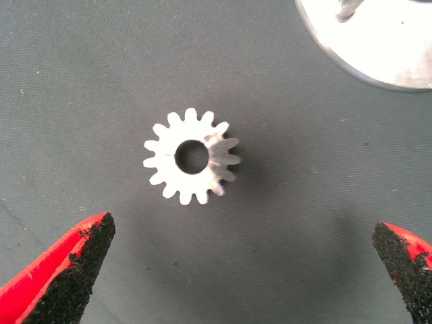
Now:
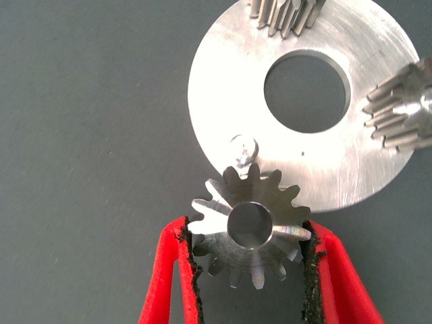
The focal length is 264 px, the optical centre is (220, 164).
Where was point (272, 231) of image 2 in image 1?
moved
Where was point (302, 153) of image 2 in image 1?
[402, 25]
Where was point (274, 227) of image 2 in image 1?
moved
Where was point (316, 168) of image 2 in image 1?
[413, 43]
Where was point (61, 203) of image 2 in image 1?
[130, 23]
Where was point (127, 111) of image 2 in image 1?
out of view
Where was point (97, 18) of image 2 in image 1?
out of view
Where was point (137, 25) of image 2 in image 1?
out of view
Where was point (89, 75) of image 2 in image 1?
out of view
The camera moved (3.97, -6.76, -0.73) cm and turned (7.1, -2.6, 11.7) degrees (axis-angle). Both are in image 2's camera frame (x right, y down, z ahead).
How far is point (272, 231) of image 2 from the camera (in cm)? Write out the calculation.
Same point in image 1: it moved, so can't triangulate
Estimated depth ≈ 8.1 cm
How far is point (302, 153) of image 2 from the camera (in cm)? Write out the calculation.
Same point in image 1: (402, 25)
Lens distortion: small
With the camera's turn undone = (402, 25) rotated by (-7.1, 2.6, -11.7) degrees = (380, 28)
Parallax in y = 28 - 153 = -125 px
Pixels from centre = 28 - 164 = -136 px
Depth = (focal length * move down - pixels from centre * move ahead) / parallax = (264 * (-6.76) - (-136) * (-0.73)) / (-125) = (-1784.64 - 99.28) / (-125) = -1883.92 / (-125) = 15.1 cm
